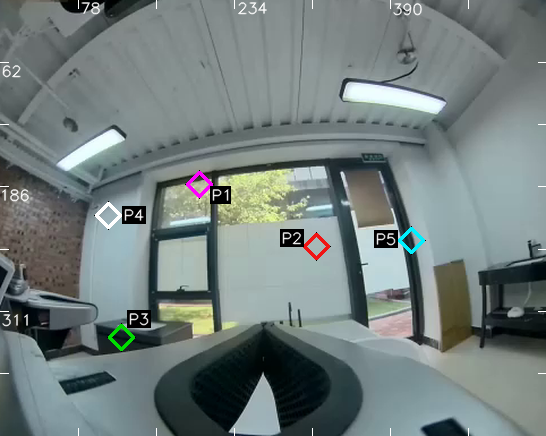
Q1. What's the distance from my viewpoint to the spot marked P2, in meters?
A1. 2.88m

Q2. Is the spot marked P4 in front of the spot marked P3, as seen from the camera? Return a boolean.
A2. false

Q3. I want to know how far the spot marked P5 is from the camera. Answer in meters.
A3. 2.74m

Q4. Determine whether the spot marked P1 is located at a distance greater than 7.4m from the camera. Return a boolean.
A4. false

